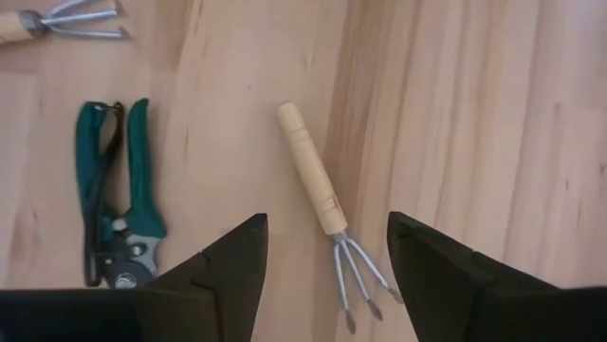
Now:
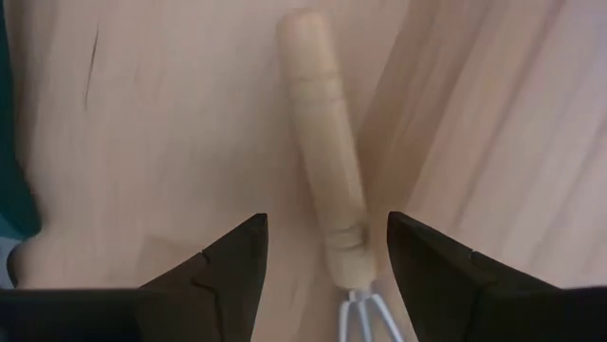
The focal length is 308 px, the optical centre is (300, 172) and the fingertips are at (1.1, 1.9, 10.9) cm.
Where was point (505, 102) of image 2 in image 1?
[395, 123]
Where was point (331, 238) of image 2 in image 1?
[318, 207]
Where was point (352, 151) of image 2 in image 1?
[320, 160]
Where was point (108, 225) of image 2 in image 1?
[201, 225]
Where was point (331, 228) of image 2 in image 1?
[317, 201]
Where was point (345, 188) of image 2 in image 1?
[320, 178]
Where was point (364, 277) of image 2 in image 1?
[340, 226]
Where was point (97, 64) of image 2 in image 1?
[189, 141]
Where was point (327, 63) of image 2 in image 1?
[299, 123]
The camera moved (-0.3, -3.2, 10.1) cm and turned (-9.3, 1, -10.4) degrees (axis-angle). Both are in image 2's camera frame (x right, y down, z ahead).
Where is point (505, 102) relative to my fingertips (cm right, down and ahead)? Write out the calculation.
Match in image 1: (395, 123)
Lens distortion: small
Corrected for the turn = (395, 123) rotated by (9.3, -1, 10.4) degrees = (404, 89)
Disparity in x = 404 - 505 = -101 px
Pixels from centre = 404 - 300 = 104 px
Depth = (focal length * move right - pixels from centre * move ahead) / disparity = (308 * (-0.3) - 104 * 10.1) / (-101) = (-92.4 - 1050.4) / (-101) = -1142.8 / (-101) = 11.3 cm
Right of the camera = (x - centre x) * depth / focal length = (505 - 300) * 11.3 / 308 = 7.5 cm
Down from the camera = (y - centre y) * depth / focal length = (102 - 172) * 11.3 / 308 = -2.6 cm
From the fingertips = (right, down, depth) - fingertips = (7.5, -2.6, 11.3) - (1.1, 1.9, 10.9) = (6.4, -4.5, 0.4) cm
Is that point where the fingertips would close? no
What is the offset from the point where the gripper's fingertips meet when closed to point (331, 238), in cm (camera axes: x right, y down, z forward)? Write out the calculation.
Match in image 1: (318, 207)
Lens distortion: small
Corrected for the turn = (318, 207) rotated by (9.3, -1, 10.4) degrees = (310, 159)
Disparity in y = 159 - 238 = -79 px
Pixels from centre = 159 - 172 = -13 px
Depth = (focal length * move down - pixels from centre * move ahead) / disparity = (308 * (-3.2) - (-13) * 10.1) / (-79) = (-985.6 - (-131.3)) / (-79) = -854.3 / (-79) = 10.8 cm
Right of the camera = (x - centre x) * depth / focal length = (331 - 300) * 10.8 / 308 = 1.1 cm
Down from the camera = (y - centre y) * depth / focal length = (238 - 172) * 10.8 / 308 = 2.3 cm
From the fingertips = (right, down, depth) - fingertips = (1.1, 2.3, 10.8) - (1.1, 1.9, 10.9) = (0.0, 0.4, -0.1) cm
Is that point where the fingertips would close? yes
